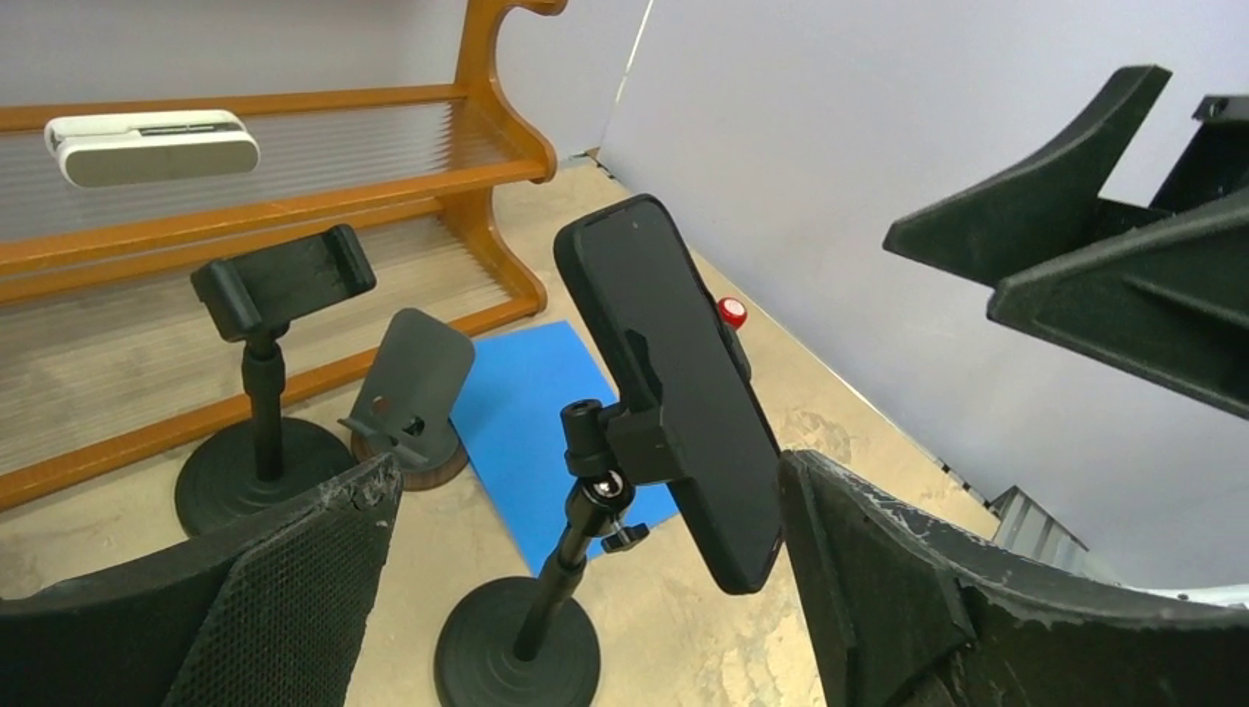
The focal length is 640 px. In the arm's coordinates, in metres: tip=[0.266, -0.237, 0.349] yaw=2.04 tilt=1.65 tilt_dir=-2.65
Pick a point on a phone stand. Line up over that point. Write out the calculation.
Phone stand: pixel (271, 455)
Spot straight below the gripper: below the image
Gap right in the image ≈ -0.149 m
Gap up in the image ≈ 0.170 m
Image right, in the arm's axes = (cos(yaw), sin(yaw)) = (cos(2.04), sin(2.04)) = (-0.452, 0.892)
Image up, in the arm's axes = (-sin(yaw), cos(yaw)) = (-0.892, -0.452)
Move = gap right * image right + gap up * image up = -0.149 * (-0.452, 0.892) + 0.170 * (-0.892, -0.452) = (-0.084, -0.210) m
Goal = tip + move = (0.266, -0.237) + (-0.084, -0.210) = (0.182, -0.447) m
Length of the move = sqrt((-0.084)^2 + (-0.210)^2) = 0.226 m
Lined up already (within 0.02 m)? 0.226 >= 0.02, so no
